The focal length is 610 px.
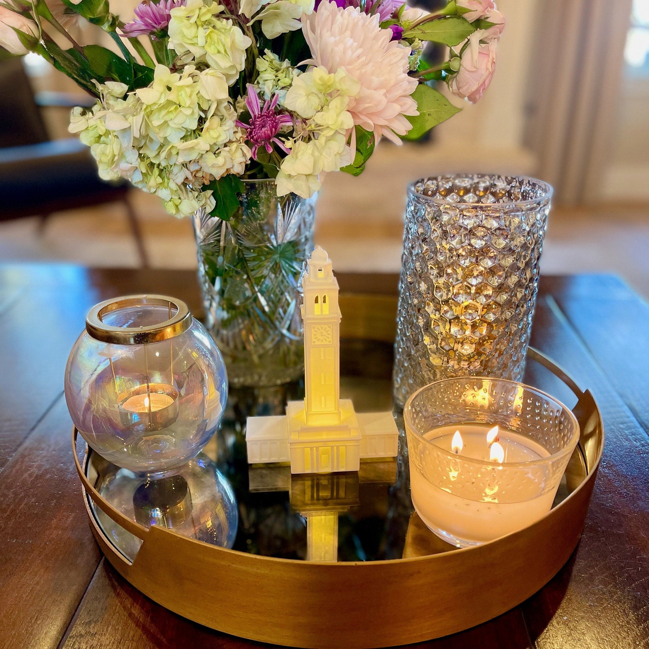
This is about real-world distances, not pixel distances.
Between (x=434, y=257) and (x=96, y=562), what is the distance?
36 cm

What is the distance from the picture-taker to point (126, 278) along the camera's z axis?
37.2 inches

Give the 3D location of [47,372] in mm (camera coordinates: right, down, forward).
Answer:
(-322, 55, 708)

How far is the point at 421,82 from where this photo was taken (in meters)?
0.54

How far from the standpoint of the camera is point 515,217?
0.51m

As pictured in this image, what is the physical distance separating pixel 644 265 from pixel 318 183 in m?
2.22

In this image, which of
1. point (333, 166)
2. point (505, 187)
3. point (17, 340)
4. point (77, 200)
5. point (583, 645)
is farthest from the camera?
point (77, 200)

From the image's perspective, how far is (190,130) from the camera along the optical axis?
0.44m

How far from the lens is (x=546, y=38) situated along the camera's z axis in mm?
2703

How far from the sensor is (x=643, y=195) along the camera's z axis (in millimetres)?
2994

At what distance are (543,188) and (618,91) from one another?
103 inches

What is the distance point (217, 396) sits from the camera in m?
0.50

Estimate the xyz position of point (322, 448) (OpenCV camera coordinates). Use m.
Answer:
(0.00, 0.11, 0.52)

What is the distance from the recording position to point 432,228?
0.53 meters

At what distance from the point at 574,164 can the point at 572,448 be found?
277cm

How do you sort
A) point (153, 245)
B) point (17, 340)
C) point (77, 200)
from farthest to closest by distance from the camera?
point (153, 245) → point (77, 200) → point (17, 340)

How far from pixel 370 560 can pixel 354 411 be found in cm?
14

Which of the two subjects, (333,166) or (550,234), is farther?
(550,234)

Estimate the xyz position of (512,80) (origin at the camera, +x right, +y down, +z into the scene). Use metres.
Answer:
(0.85, -1.10, 2.75)

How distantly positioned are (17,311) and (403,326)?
1.90 ft

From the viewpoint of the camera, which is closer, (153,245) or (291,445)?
(291,445)

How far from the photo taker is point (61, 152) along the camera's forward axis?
5.63ft

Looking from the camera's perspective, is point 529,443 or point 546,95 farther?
point 546,95
